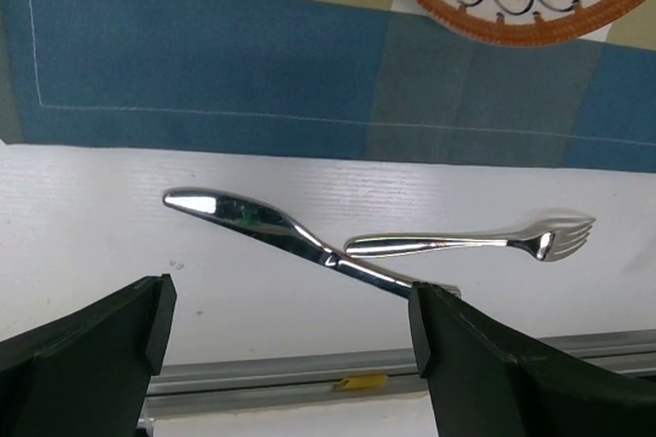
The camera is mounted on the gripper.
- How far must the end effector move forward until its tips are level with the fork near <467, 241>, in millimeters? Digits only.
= 129
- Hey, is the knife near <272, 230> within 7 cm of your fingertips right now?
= no
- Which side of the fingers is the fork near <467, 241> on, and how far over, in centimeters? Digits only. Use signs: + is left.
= -11.6
